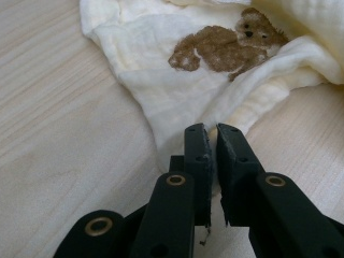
Which has the lower depth value, the spot at (44, 50) or the cloth at pixel (177, 91)?
cloth at pixel (177, 91)

I want to know how far the cloth at pixel (177, 91) is from the spot at (257, 147). Measure in centimeters. Roughly is fine. Digits only.
5

How far apart, point to point, are the spot at (44, 50) and the spot at (321, 177)? Measure in centimeters. Roughly is fine. Digits only.
16

i need the depth for the spot at (321, 177)
Measure in centimeters. Roughly is fine. Digits only.
11

What distance is the spot at (96, 81) from the camera at? Measure in centimeters. Roughly is fine. Digits only.
13

Work out how far the spot at (257, 147) is from the camera's viewpoint. Measure in centimeters. Roughly is fine. Digits only.
12

Tell me how far into the scene the spot at (264, 163) sits, measured from the camera. Measure in centimeters. Roughly is fine. Digits only.
11

